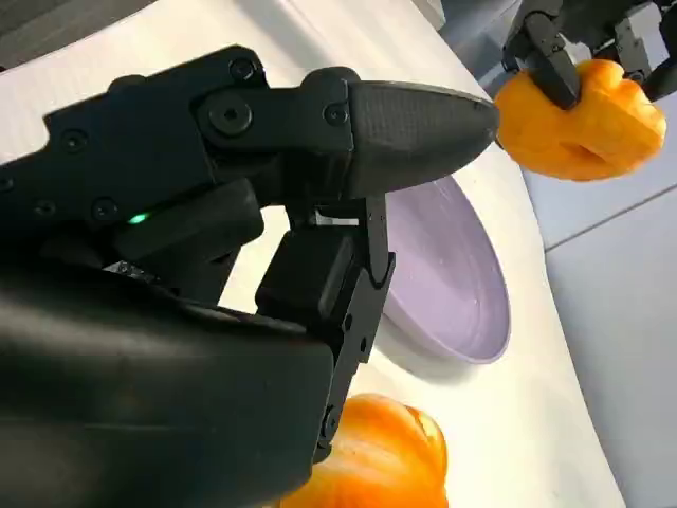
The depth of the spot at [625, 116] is 229 mm.
